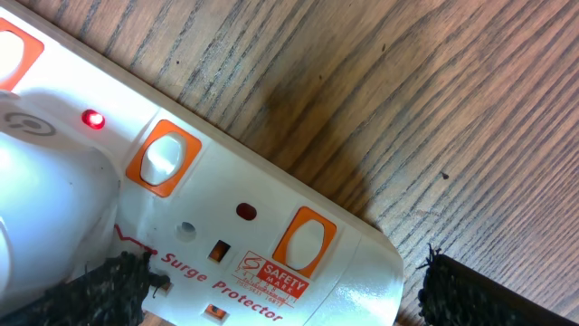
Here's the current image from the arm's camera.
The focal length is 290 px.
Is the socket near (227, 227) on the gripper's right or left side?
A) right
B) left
B) left
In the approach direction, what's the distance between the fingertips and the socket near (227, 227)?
0.9 centimeters.
